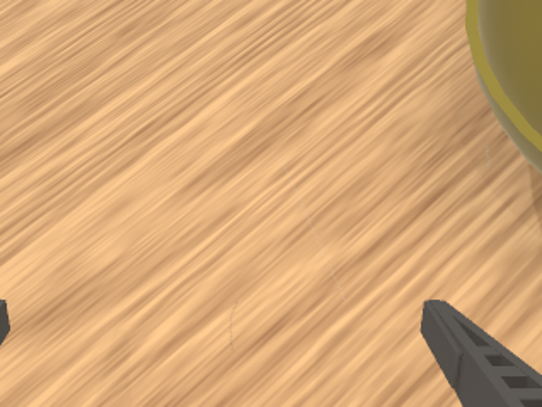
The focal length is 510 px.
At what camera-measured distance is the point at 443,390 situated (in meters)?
0.142

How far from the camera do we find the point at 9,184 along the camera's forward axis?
0.180 meters

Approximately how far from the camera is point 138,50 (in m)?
0.206

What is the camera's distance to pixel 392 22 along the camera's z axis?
0.200 m
